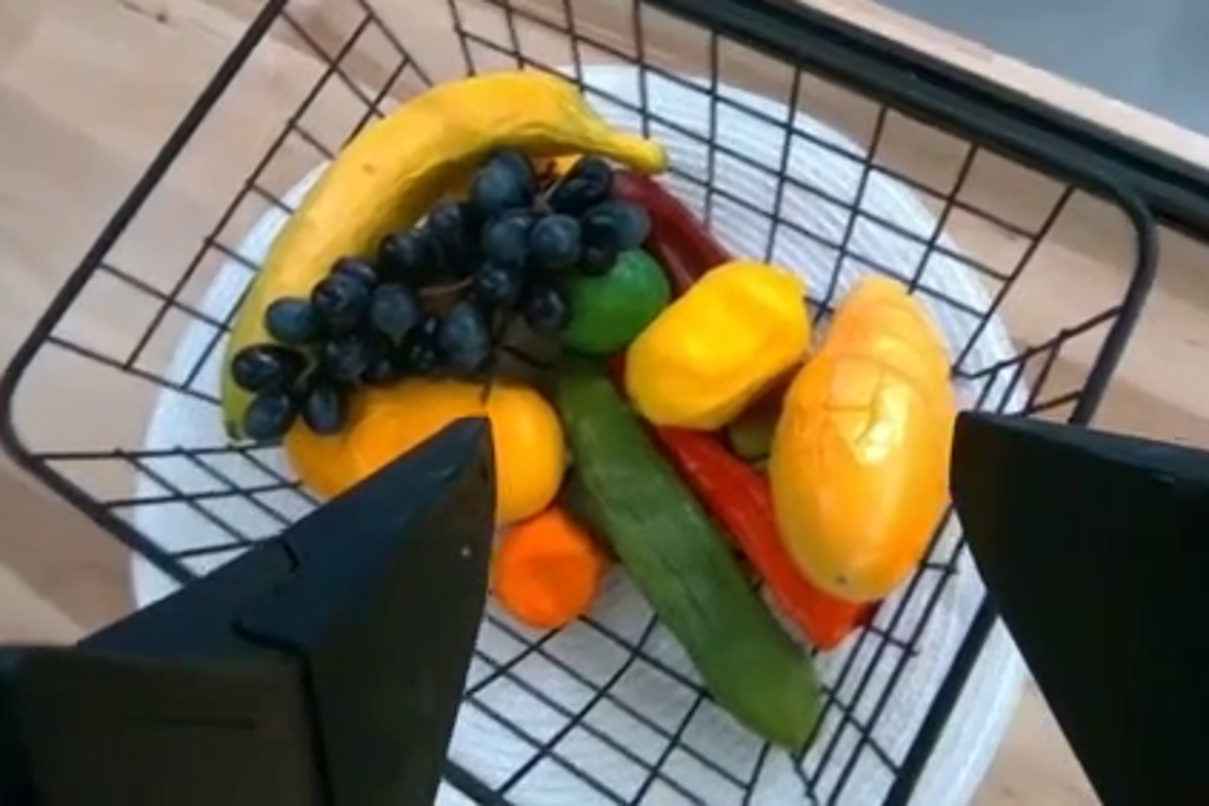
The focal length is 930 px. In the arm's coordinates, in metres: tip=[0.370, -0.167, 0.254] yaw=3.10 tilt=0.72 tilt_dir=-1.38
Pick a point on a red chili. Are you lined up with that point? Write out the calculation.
Red chili: at (730, 487)
Going straight down, the gripper lands at: (803, 551)
Offset right in the picture ≈ -0.026 m
Offset up in the picture ≈ 0.025 m
Picture right, in the arm's axes = (cos(yaw), sin(yaw)) = (cos(3.10), sin(3.10)) = (-0.999, 0.042)
Picture up, in the arm's axes = (-sin(yaw), cos(yaw)) = (-0.042, -0.999)
Move = offset right × picture right + offset up × picture up = -0.026 × (-0.999, 0.042) + 0.025 × (-0.042, -0.999) = (0.025, -0.026) m
Target = tip + move = (0.370, -0.167) + (0.025, -0.026) = (0.395, -0.193) m
Length of the move = √(0.025² + (-0.026)²) = 0.036 m
Lined up (within 0.02 m)? 0.036 ≥ 0.02, so no
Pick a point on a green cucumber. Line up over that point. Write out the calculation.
Green cucumber: at (673, 550)
Going straight down, the gripper lands at: (803, 551)
Offset right in the picture ≈ -0.046 m
Offset up in the picture ≈ 0.003 m
Picture right, in the arm's axes = (cos(yaw), sin(yaw)) = (cos(3.10), sin(3.10)) = (-0.999, 0.042)
Picture up, in the arm's axes = (-sin(yaw), cos(yaw)) = (-0.042, -0.999)
Move = offset right × picture right + offset up × picture up = -0.046 × (-0.999, 0.042) + 0.003 × (-0.042, -0.999) = (0.046, -0.005) m
Target = tip + move = (0.370, -0.167) + (0.046, -0.005) = (0.416, -0.172) m
Length of the move = √(0.046² + (-0.005)²) = 0.046 m
Lined up to begin with (within 0.02 m)? 0.046 ≥ 0.02, so no
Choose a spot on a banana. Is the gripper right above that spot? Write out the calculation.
Banana: at (484, 115)
Going straight down, the gripper lands at: (803, 551)
Offset right in the picture ≈ -0.106 m
Offset up in the picture ≈ 0.154 m
Picture right, in the arm's axes = (cos(yaw), sin(yaw)) = (cos(3.10), sin(3.10)) = (-0.999, 0.042)
Picture up, in the arm's axes = (-sin(yaw), cos(yaw)) = (-0.042, -0.999)
Move = offset right × picture right + offset up × picture up = -0.106 × (-0.999, 0.042) + 0.154 × (-0.042, -0.999) = (0.099, -0.158) m
Target = tip + move = (0.370, -0.167) + (0.099, -0.158) = (0.469, -0.325) m
Length of the move = √(0.099² + (-0.158)²) = 0.186 m
Lined up (within 0.02 m)? 0.186 ≥ 0.02, so no
